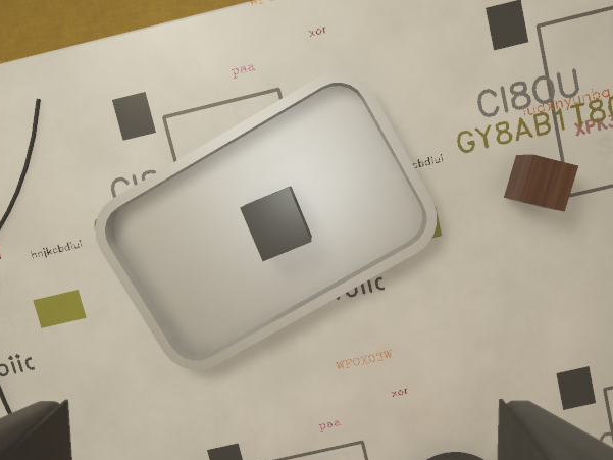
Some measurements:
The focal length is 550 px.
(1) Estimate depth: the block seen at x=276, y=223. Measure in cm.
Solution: 40.4 centimetres
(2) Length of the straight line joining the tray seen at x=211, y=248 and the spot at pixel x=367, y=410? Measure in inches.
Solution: 7.3 inches
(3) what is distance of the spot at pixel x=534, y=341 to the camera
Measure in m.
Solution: 0.448 metres
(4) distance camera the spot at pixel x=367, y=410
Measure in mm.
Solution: 458 millimetres
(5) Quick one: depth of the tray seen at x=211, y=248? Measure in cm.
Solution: 44.2 centimetres
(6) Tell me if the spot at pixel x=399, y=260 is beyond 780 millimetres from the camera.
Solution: No
